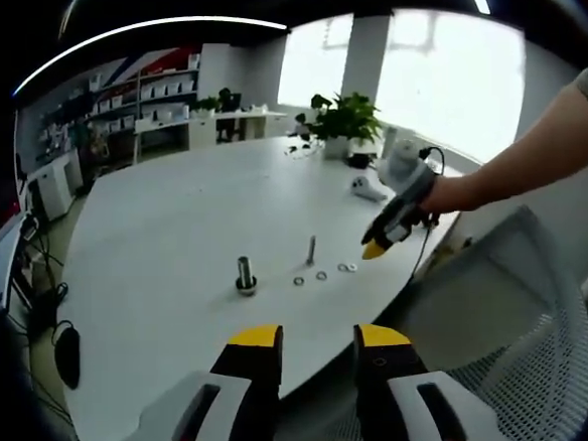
### how far is point (x=442, y=71) from point (x=406, y=169) in real life
2.65 meters

### What's the depth of point (x=387, y=103) in this frame?
2.26 meters

### How far into the scene is point (x=153, y=133), counting from the camera?
3.91 meters

### distance camera point (x=406, y=169)
0.26 meters

### Work out how far point (x=387, y=103) is from point (x=334, y=281).
2.73 meters

### which is deeper point (x=334, y=281) or point (x=442, y=71)
point (x=442, y=71)

### Please tell me the depth of point (x=215, y=212) as seen from the camera.
0.53 meters

